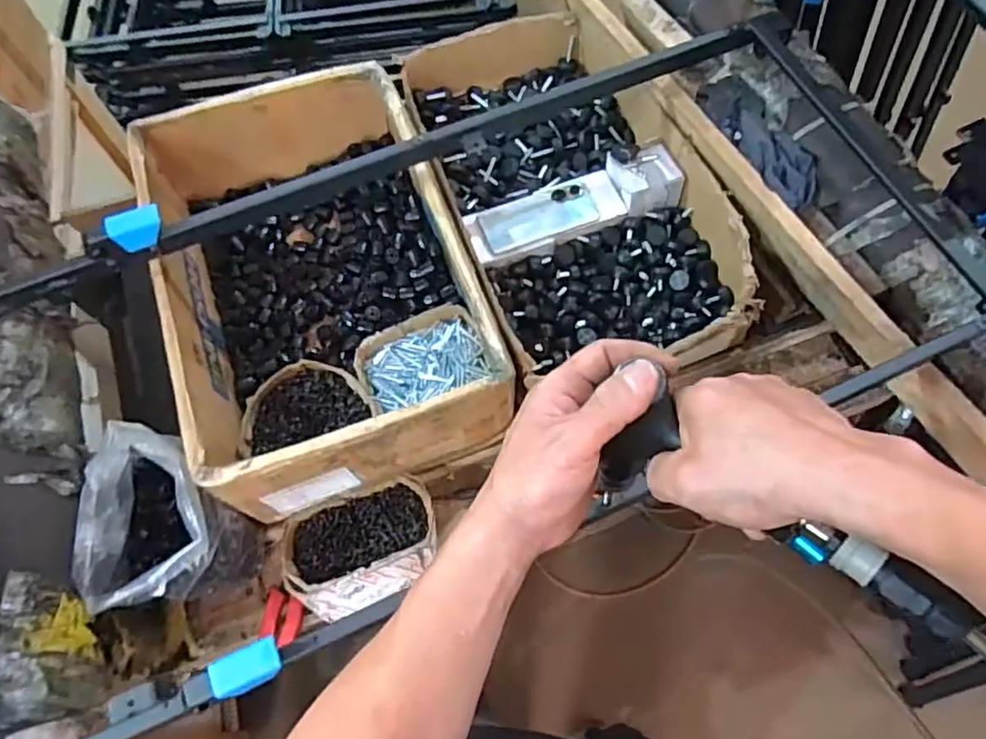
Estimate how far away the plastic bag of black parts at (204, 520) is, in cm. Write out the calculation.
Edges: (121, 420), (121, 608)
Physical size ≈ 21.3 cm
Apparent size = 608 - 420 = 188 px
Focal length ≈ 650 px
Distance = focal length × physical size / apparent size = 650 × 21.3 / 188 = 73.6 cm
